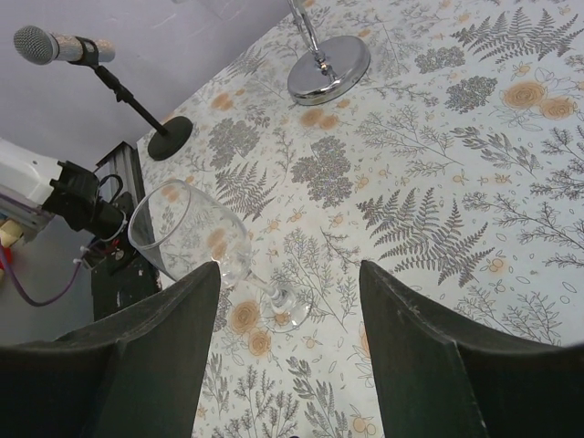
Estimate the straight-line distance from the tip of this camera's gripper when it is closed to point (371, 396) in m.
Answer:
0.226

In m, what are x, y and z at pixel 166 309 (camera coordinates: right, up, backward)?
(-0.032, -0.022, -0.092)

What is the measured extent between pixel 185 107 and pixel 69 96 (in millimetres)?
249

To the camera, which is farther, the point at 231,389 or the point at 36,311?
the point at 36,311

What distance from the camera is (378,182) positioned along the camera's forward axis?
437 millimetres

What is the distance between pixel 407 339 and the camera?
0.287ft

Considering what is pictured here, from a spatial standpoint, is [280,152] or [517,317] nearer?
[517,317]

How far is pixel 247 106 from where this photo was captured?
27.09 inches

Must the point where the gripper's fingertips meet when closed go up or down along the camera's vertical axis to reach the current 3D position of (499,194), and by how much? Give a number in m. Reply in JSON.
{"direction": "up", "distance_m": 0.047}

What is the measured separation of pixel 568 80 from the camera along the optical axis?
1.254 feet

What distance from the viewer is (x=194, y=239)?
26.7cm

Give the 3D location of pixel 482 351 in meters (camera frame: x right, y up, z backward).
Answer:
(0.029, -0.020, -0.055)

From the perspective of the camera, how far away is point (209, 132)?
70.7 cm

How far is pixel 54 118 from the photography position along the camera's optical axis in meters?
0.799

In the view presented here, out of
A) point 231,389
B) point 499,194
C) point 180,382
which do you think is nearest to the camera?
point 180,382

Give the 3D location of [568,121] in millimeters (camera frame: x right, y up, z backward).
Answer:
(280, 102, -359)

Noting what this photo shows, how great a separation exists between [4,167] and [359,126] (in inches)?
20.14

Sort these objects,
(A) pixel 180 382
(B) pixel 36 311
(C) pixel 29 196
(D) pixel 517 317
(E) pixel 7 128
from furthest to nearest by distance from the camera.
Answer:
(E) pixel 7 128
(B) pixel 36 311
(C) pixel 29 196
(D) pixel 517 317
(A) pixel 180 382

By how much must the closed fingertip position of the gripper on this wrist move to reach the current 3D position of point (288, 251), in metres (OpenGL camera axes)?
(-0.003, -0.016, -0.301)

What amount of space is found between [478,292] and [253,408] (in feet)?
0.812

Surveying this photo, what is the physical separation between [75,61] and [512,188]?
0.673 metres

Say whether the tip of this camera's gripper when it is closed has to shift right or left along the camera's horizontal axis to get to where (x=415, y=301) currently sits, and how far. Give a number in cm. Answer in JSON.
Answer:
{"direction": "right", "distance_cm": 3.5}

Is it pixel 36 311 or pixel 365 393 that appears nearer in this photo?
pixel 365 393

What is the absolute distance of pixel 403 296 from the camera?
10.2 centimetres

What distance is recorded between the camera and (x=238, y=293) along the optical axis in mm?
454

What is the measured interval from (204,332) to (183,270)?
0.165 meters

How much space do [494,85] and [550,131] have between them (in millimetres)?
100
